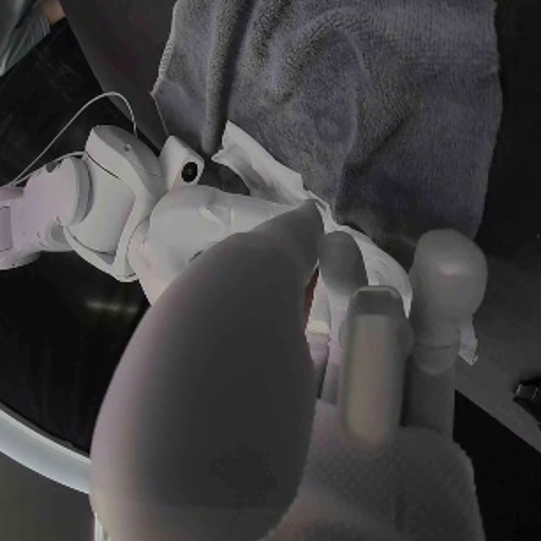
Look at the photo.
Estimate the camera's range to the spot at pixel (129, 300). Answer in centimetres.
103.4 centimetres.

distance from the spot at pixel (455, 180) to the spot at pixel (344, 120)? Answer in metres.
0.050 metres.

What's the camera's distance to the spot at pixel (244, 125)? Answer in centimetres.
16.5 centimetres.

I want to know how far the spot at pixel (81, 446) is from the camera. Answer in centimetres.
102.0 centimetres.

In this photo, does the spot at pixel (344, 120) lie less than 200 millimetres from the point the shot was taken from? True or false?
True.

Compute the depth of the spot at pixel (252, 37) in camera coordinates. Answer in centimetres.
8.4 centimetres.

